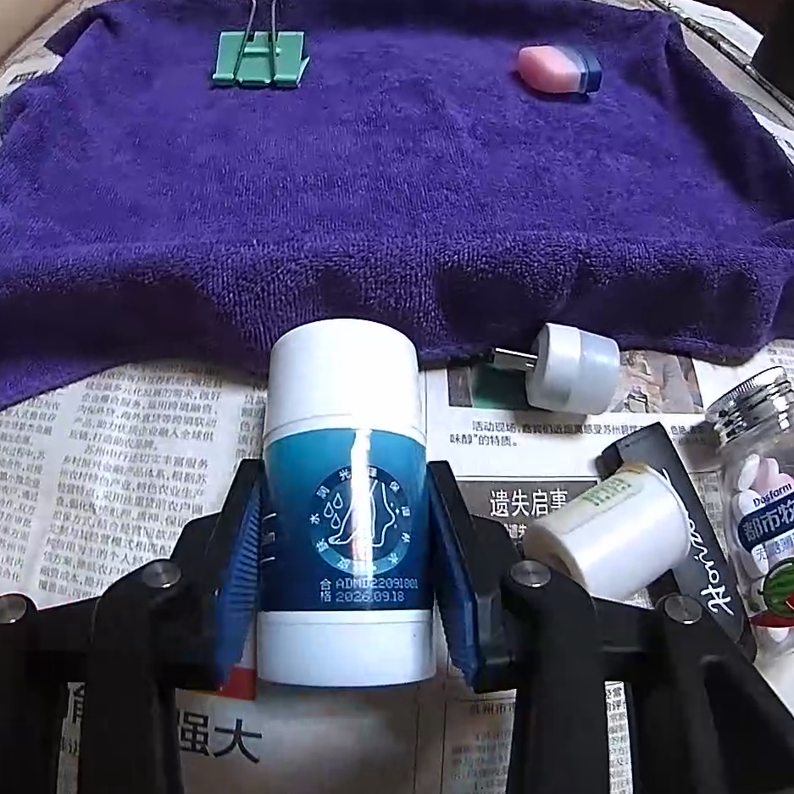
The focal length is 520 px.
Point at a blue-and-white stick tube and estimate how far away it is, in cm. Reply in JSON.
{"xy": [344, 591], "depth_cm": 8.3}
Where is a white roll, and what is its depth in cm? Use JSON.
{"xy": [617, 537], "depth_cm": 9.1}
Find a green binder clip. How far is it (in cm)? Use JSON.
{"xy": [250, 58], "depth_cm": 20.7}
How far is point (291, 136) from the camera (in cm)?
19.1
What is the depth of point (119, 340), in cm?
13.3
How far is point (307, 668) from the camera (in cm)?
7.9
